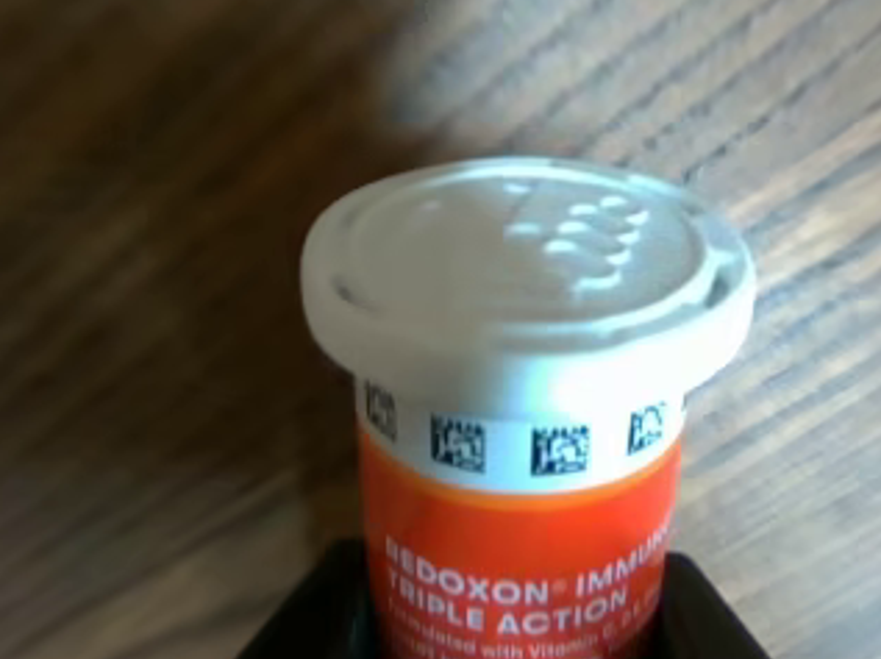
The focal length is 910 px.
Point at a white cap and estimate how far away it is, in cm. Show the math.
Pixel: (532, 285)
Edge pixels: (304, 286), (754, 286)
Apparent span = 754 - 304 = 450 px
Real span ≈ 3.5 cm
Depth = focal length · real span / apparent span = 910 · 3.5 / 450 = 7.1 cm
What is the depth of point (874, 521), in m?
0.128
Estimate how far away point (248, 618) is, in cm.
11.4
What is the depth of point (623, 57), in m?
0.095
